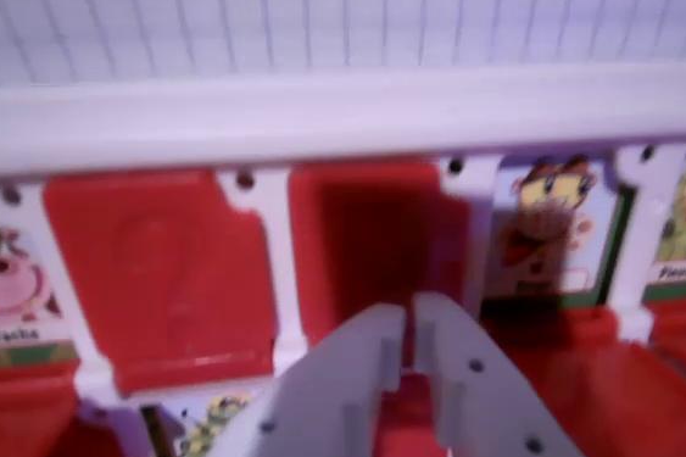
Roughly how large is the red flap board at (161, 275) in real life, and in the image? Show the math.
Real size ~ 2.8 cm
Endpoints: (75, 287), (267, 262)
Apparent size = sqrt((267 - 75)**2 + (287 - 262)**2) = 194 px
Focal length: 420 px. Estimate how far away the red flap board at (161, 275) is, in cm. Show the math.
Depth = focal length * real size / apparent size = 420 * 2.8 / 194 = 6.1 cm
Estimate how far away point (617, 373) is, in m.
0.068
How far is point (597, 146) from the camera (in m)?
0.064
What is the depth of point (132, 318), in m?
0.065
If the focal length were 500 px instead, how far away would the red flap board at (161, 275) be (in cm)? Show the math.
Depth = focal length * real size / apparent size = 500 * 2.8 / 194 = 7.2 cm
